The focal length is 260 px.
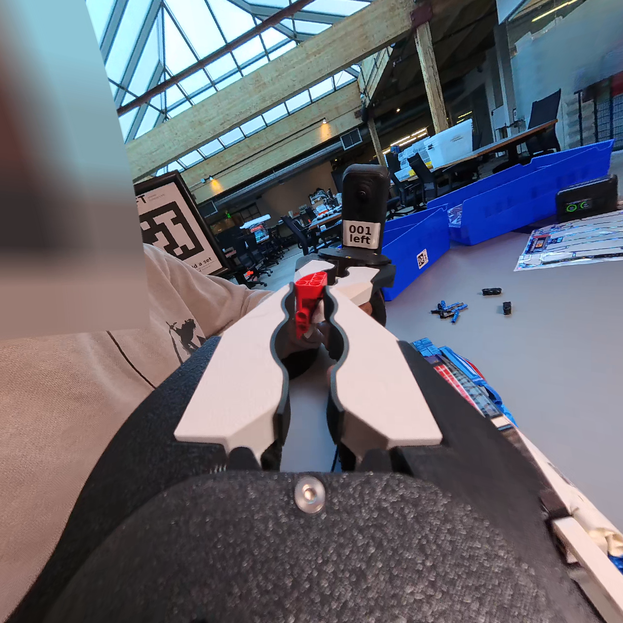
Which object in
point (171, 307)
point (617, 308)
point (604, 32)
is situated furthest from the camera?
point (604, 32)

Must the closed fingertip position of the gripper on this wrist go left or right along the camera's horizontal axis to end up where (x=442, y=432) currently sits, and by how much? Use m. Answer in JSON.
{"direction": "right", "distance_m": 0.032}

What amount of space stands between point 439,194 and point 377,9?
11.516ft

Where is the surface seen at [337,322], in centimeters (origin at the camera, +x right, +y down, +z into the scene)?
(1.0, 0.4, 10.4)

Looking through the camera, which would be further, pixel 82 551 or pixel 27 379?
pixel 27 379

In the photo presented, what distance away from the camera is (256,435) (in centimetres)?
6.7

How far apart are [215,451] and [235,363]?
2.8 cm

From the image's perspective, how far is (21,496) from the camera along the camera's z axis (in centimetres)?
15.4

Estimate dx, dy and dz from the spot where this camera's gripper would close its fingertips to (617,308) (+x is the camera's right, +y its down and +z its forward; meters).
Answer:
(0.311, 0.011, 0.112)

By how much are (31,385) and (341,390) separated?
22.9 cm

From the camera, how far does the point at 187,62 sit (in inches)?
192.72

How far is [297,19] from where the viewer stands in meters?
4.915

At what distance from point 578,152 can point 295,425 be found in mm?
822

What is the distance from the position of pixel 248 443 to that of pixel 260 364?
24mm

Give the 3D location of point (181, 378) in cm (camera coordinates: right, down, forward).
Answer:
(-3.9, 2.0, 7.8)

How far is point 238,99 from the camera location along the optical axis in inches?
184.19

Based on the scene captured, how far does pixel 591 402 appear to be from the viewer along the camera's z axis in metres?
0.195

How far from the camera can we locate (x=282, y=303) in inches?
4.52

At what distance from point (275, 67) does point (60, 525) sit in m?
6.141

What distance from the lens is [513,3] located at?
12.905ft

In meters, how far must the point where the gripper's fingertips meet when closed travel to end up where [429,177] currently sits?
3.754

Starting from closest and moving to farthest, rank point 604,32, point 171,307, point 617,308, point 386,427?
point 386,427 < point 617,308 < point 171,307 < point 604,32

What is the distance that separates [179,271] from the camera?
0.415 metres

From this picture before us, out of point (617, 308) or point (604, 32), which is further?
point (604, 32)

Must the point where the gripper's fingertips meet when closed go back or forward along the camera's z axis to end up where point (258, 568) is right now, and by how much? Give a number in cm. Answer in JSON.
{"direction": "back", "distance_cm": 11.2}

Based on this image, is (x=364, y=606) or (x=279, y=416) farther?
(x=279, y=416)

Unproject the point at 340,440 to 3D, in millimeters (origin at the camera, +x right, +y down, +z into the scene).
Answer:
(9, 38, 77)
